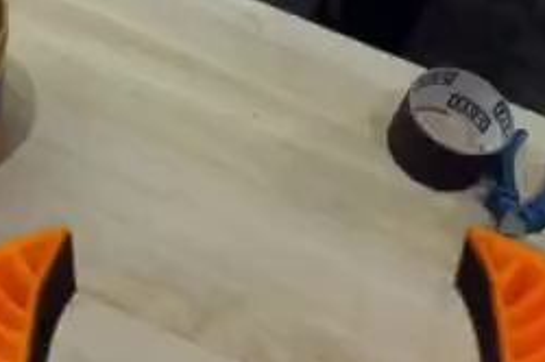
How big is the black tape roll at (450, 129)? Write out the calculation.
Real span ≈ 9.7 cm
Opposite edges: (415, 180), (482, 80)
Span in the image = √((482 − 415)² + (180 − 80)²) = 120 px
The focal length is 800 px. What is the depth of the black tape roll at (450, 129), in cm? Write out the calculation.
Distance from the camera = focal length × real span / span in the image = 800 × 9.7 / 120 = 64.7 cm
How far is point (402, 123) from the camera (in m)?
0.594
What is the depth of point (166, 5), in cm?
66.2
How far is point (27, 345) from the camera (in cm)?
14.1
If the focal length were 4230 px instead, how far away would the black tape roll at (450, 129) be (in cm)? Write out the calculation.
Distance from the camera = focal length × real span / span in the image = 4230 × 9.7 / 120 = 341.9 cm
